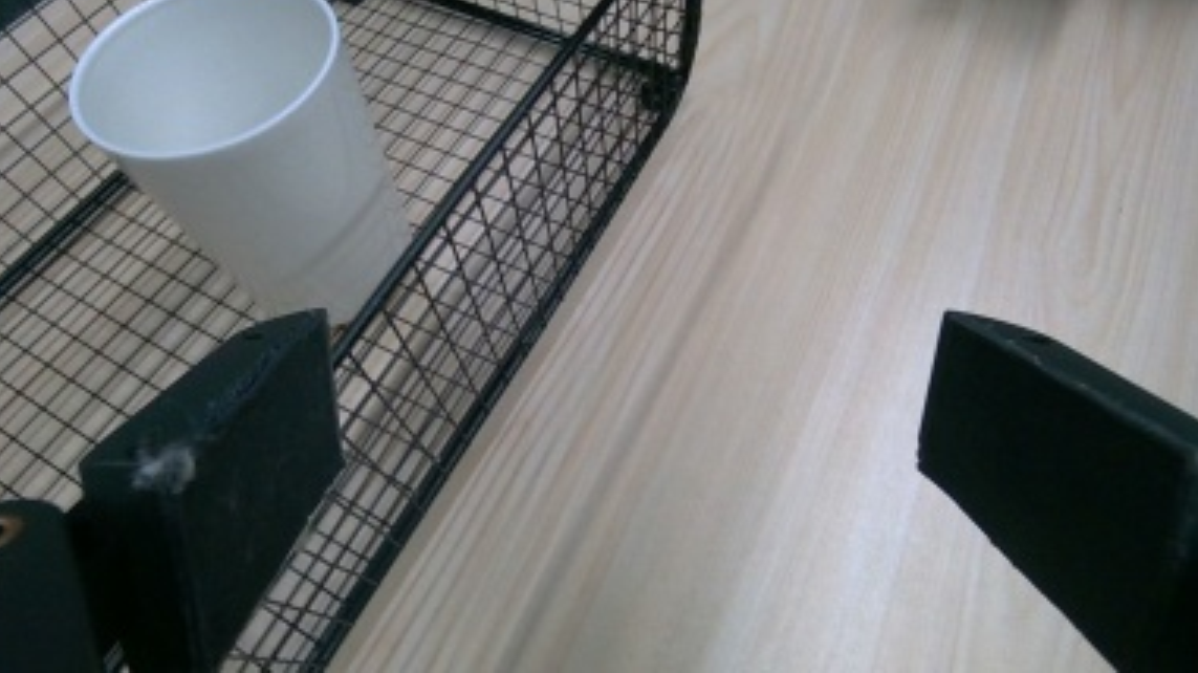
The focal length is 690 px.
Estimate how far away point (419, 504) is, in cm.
22.2
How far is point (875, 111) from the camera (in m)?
0.310
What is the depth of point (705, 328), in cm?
25.9
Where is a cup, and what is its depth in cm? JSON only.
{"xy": [240, 139], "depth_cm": 16.7}
